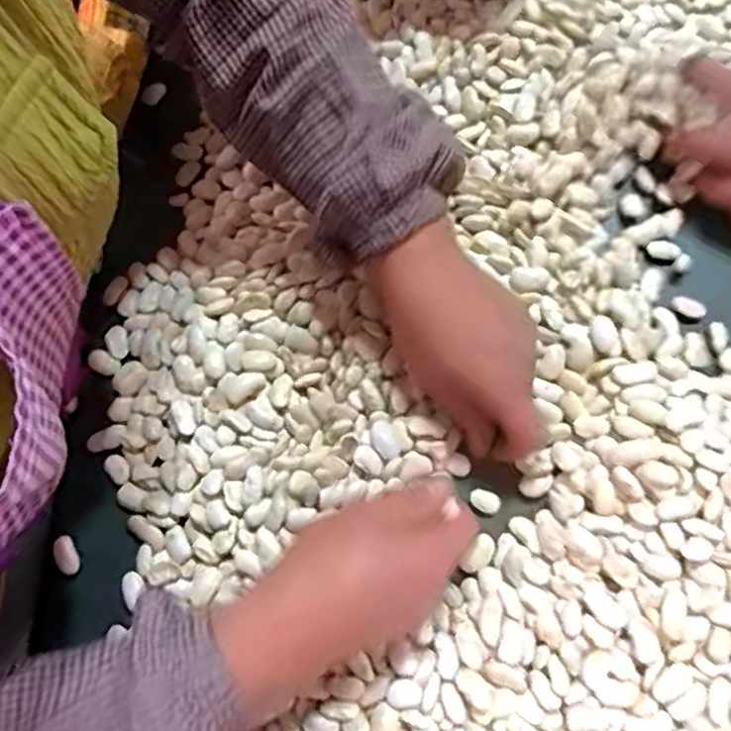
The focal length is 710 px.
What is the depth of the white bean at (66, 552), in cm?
39.6
